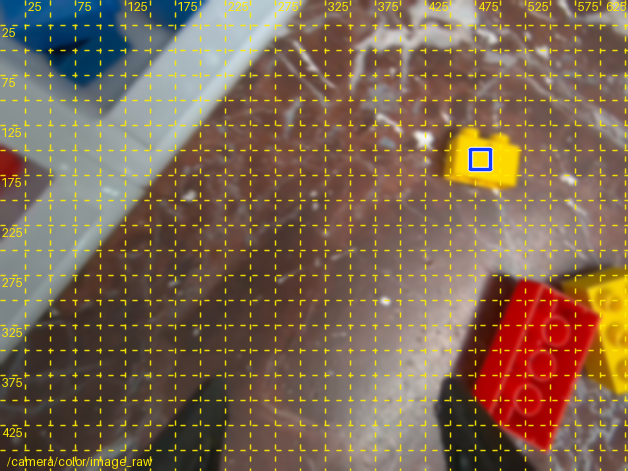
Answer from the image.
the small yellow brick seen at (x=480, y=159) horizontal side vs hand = right
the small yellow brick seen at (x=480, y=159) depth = 0.172 metres
